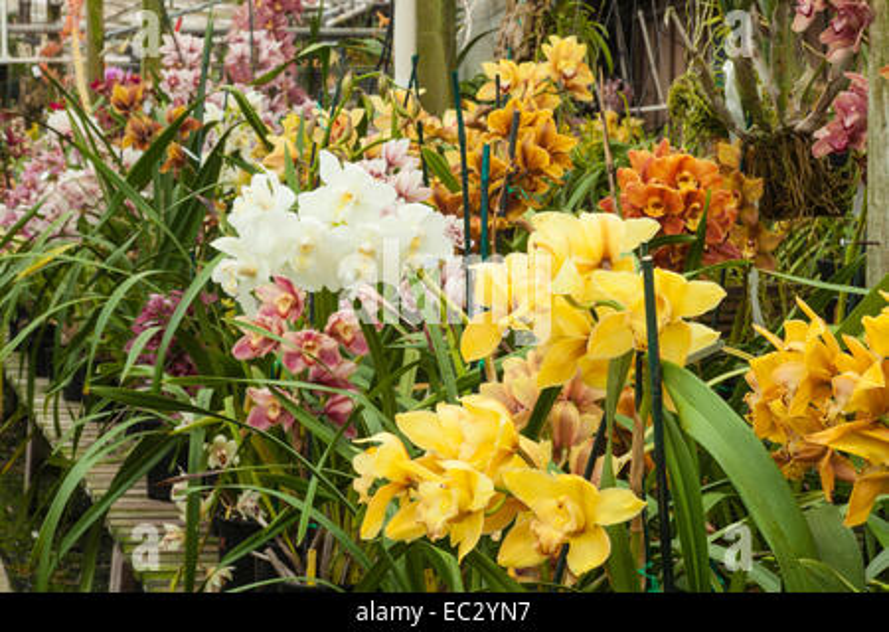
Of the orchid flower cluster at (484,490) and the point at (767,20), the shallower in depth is the orchid flower cluster at (484,490).
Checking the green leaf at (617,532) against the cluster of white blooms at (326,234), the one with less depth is the green leaf.
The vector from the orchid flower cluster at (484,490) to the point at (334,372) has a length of 0.7m.
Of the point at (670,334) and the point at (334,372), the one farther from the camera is the point at (334,372).
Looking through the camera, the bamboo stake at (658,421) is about 1.4m away.
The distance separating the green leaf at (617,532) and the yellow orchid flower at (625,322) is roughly 0.2m.
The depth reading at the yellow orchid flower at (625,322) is 1.4m.
